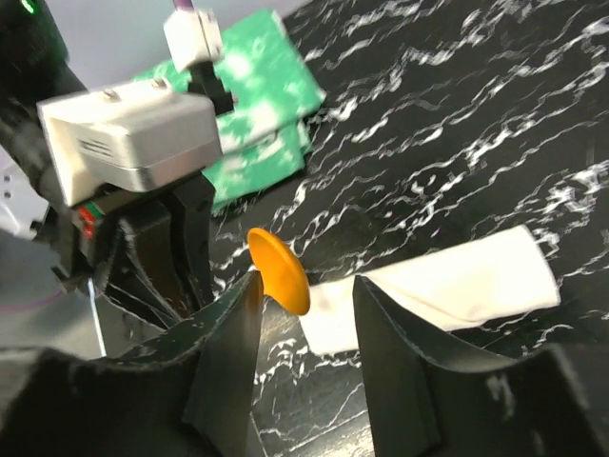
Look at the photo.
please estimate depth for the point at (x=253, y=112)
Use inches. 21.1 inches.
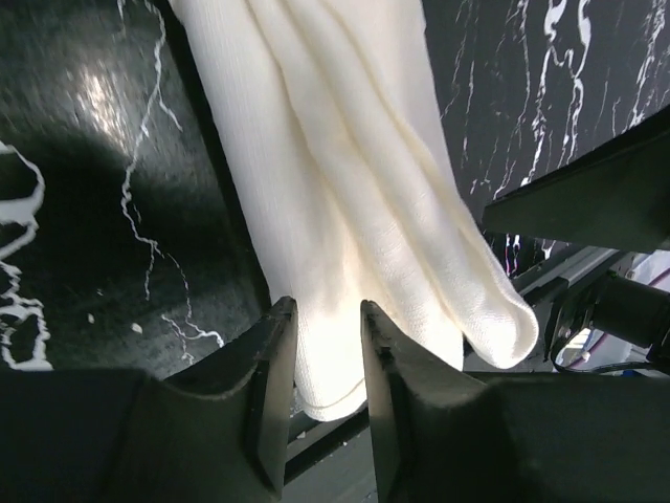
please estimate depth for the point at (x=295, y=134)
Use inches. 5.4 inches.
